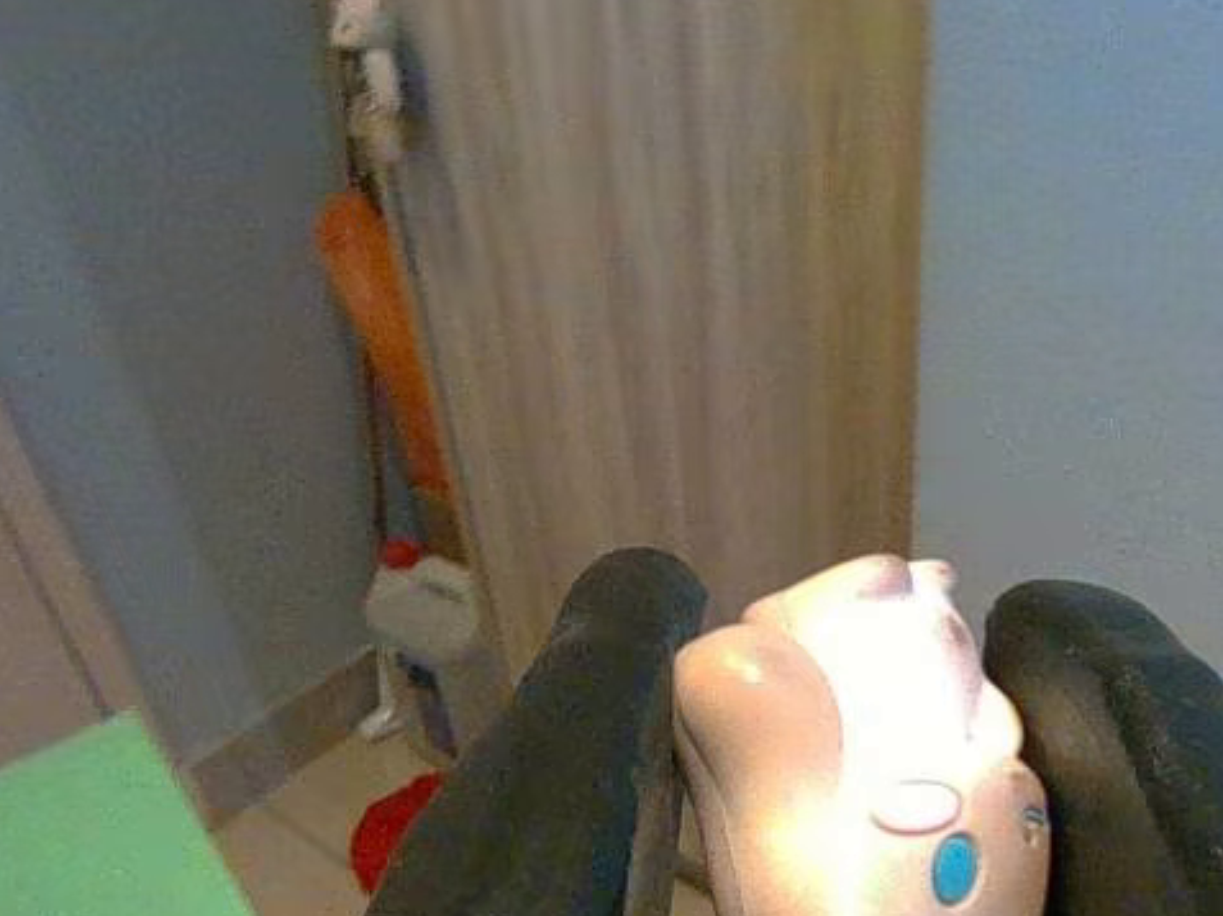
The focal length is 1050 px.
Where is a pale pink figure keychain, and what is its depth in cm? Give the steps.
Position in the image: (857, 806)
Opposite edges: (713, 897), (1042, 791)
Apparent size = sqrt((1042 - 713)**2 + (897 - 791)**2) = 346 px
Physical size ~ 2.6 cm
Depth = focal length * physical size / apparent size = 1050 * 2.6 / 346 = 7.9 cm
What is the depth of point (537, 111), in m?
0.646
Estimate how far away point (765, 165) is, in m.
0.570
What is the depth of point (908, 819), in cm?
7.3
